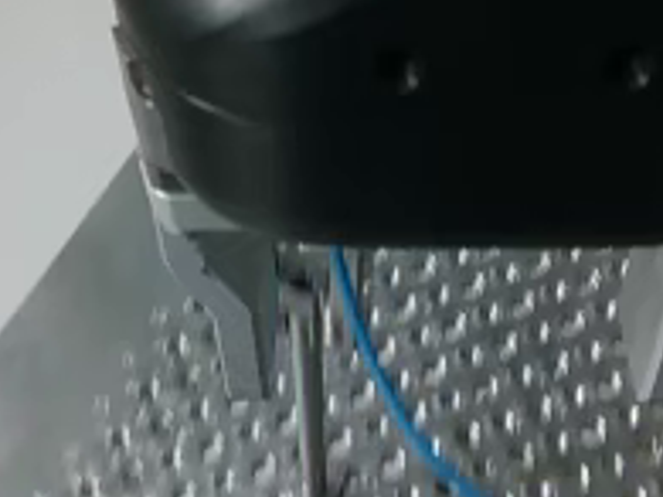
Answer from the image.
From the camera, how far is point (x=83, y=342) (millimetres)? 383 millimetres
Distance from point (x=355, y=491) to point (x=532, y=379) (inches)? 3.1 inches
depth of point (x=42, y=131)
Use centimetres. 45.0 centimetres
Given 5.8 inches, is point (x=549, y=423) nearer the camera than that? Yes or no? no
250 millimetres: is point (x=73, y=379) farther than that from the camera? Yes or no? yes
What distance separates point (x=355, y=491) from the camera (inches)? 13.6 inches
